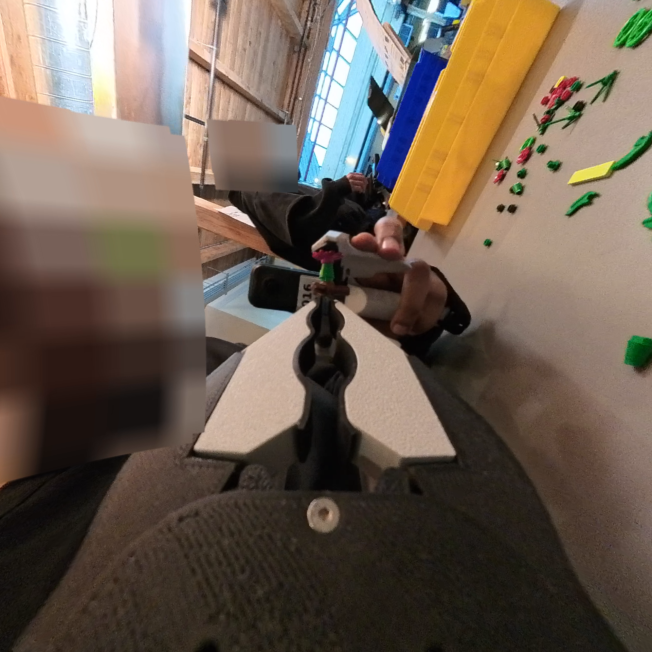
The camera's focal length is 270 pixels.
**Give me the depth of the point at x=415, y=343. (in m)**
About 0.265 metres

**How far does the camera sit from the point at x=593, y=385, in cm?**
About 12.0 centimetres

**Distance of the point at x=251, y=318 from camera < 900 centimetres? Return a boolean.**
True

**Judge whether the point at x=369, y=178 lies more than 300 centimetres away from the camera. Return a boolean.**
False

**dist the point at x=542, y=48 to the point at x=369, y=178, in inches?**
About 34.9 inches

